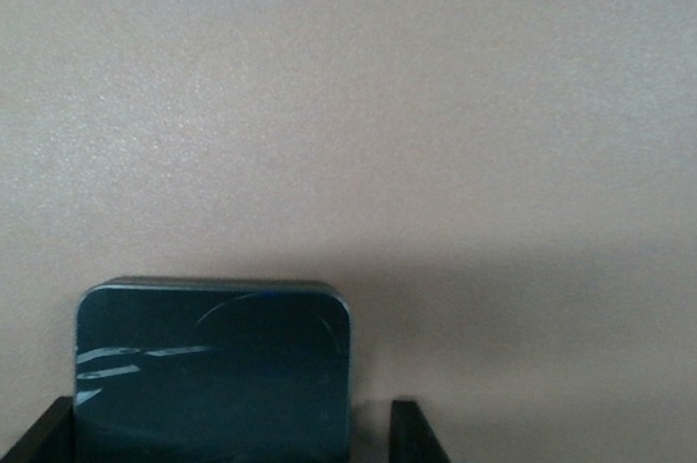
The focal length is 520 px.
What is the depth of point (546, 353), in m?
0.15
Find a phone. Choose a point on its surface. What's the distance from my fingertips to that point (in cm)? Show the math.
Where the fingertips would meet: pixel (242, 412), depth: about 16.4 cm
Phone: pixel (212, 402), depth: about 13.7 cm
Forward = object depth - fingertip depth = 13.7 - 16.4 = -2.7 cm
Right of the fingertips: about -0.6 cm
Down from the fingertips: about -1.3 cm
Straight-line distance = sqrt(forward^2 + right^2 + down^2) = sqrt((-2.7)^2 + (-0.6)^2 + (-1.3)^2) = 3.1 cm
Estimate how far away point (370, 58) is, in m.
0.15
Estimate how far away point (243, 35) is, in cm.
15.1
